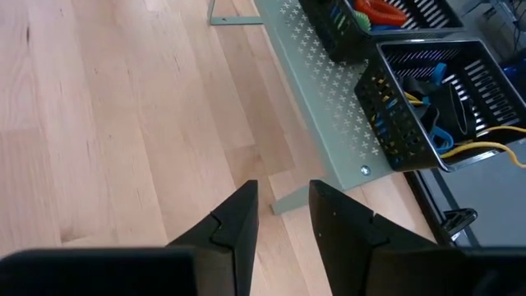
(1) Which direction along the image's vertical axis must the gripper shift to point at the black basket at pixel x=433, y=21?
Solution: up
(2) How much approach distance remains between the fingertips and the black basket at pixel x=433, y=21, in mm?
Solution: 224
(3) Tell me the sideways offset of the black basket at pixel x=433, y=21 relative to the end effector. [mm] Count right as positive.
Solution: +177
